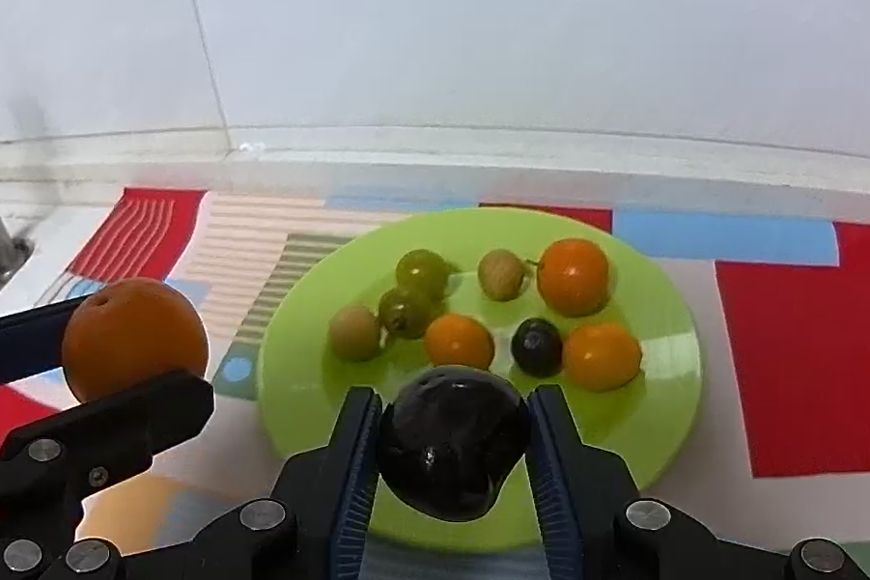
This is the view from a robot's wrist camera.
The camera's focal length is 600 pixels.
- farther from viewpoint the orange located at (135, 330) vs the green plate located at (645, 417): green plate
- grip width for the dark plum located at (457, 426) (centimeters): 2.5
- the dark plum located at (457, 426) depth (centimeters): 10.4
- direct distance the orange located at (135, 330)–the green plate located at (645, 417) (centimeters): 21.2
